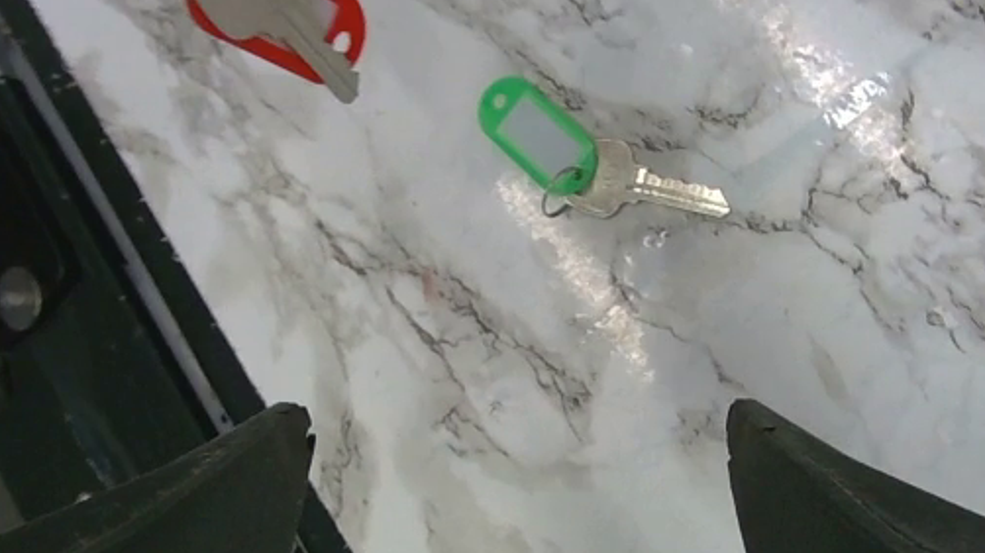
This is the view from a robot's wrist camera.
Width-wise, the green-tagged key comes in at 2.2 centimeters.
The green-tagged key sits 25.2 centimeters from the camera.
